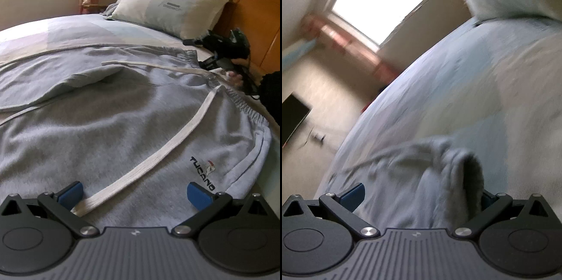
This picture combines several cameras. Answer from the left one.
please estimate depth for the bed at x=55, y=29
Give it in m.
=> 0.504
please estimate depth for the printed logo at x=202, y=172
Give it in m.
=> 0.178
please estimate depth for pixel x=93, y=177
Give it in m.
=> 0.149
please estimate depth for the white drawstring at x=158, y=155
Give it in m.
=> 0.179
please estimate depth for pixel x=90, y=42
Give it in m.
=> 0.391
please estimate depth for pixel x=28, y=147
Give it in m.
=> 0.149
